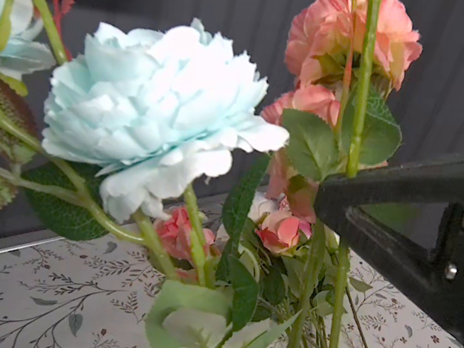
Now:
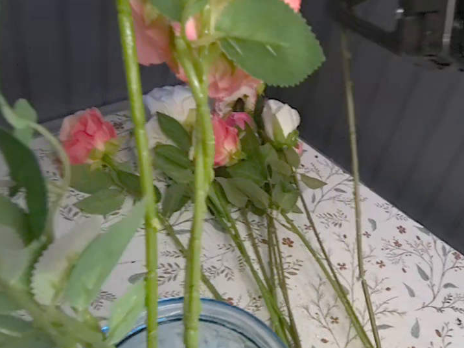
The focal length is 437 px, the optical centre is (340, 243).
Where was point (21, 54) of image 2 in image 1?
hidden
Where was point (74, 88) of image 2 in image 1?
hidden
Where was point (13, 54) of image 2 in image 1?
hidden
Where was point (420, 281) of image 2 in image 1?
out of view
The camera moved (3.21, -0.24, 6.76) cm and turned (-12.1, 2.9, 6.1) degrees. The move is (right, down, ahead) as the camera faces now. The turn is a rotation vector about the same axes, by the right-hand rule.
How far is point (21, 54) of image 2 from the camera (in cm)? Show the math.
In image 1: hidden, so can't triangulate
Depth by eye ≈ 53.7 cm
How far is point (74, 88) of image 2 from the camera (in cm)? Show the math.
In image 1: hidden, so can't triangulate
Depth by eye ≈ 62.1 cm
